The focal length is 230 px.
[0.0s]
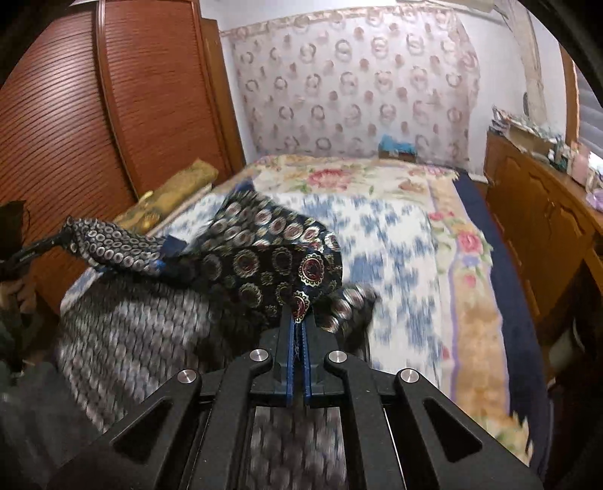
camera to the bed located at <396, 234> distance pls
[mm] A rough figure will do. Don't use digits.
Three hundred thirty-five millimetres.
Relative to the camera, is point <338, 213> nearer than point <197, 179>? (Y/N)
Y.
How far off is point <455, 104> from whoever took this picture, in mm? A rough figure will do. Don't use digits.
One thousand two hundred ninety-nine millimetres.
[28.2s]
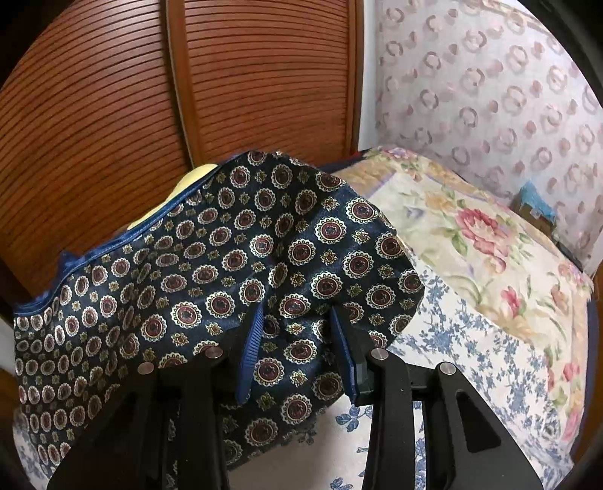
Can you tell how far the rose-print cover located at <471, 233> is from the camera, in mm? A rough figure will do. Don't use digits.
Six hundred forty-four millimetres.
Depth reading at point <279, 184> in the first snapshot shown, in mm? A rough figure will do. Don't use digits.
One thousand two hundred fifty millimetres.
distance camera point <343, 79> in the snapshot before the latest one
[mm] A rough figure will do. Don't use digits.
One thousand five hundred ninety millimetres.
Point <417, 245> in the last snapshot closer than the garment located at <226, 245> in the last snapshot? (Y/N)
N.
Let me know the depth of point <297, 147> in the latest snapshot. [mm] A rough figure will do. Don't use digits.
Seven hundred ninety-five millimetres.
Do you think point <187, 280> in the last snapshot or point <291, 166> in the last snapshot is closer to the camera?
Point <187, 280> in the last snapshot.
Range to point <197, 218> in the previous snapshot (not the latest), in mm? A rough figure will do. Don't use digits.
Four hundred eighty millimetres.
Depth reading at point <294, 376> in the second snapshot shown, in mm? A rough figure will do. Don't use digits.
Ninety-three millimetres.
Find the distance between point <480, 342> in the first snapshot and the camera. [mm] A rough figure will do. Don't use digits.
Three hundred eighty-eight millimetres.
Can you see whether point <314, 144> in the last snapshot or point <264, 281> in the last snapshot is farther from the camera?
Point <314, 144> in the last snapshot.
